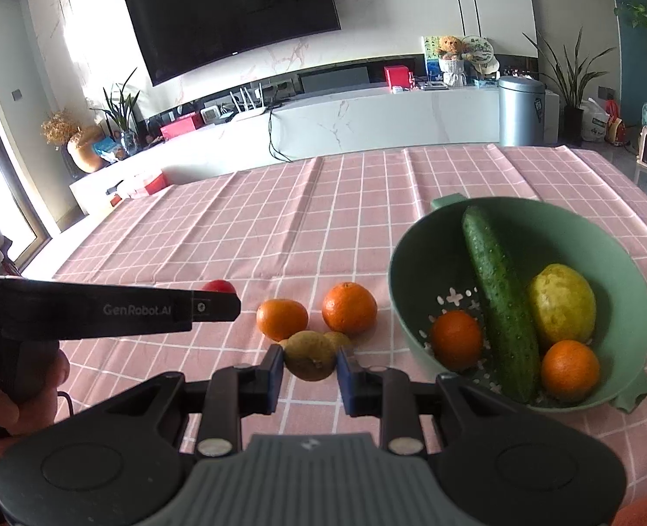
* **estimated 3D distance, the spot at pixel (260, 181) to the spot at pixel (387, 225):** 293 mm
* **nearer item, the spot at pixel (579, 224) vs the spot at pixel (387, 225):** the spot at pixel (579, 224)
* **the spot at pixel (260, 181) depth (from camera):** 584 mm
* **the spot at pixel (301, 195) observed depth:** 494 mm
